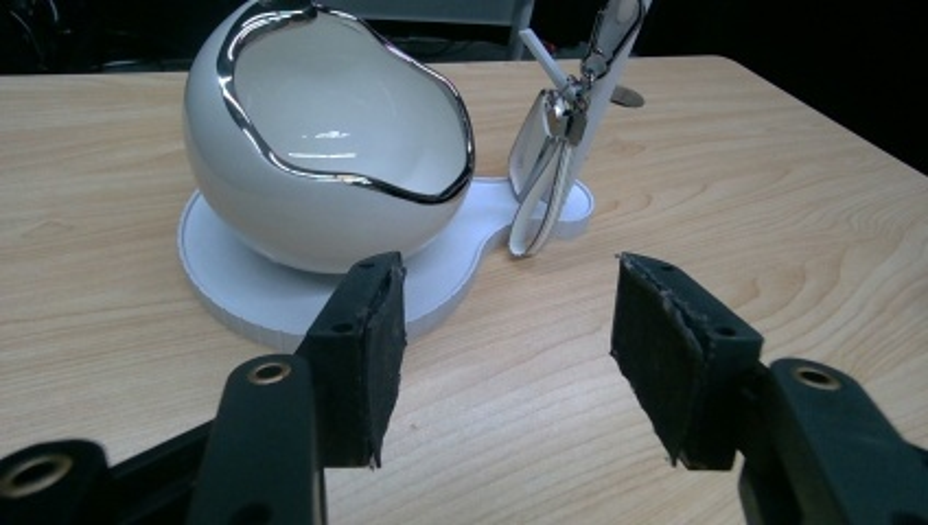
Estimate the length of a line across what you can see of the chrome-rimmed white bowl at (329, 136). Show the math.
Real size ≈ 11.9 cm
Opposite edges: (197, 59), (440, 226)
Size in the image = √((440 - 197)² + (226 - 59)²) = 295 px
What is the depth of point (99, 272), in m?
0.243
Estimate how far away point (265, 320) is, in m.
0.224
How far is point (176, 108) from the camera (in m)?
0.353
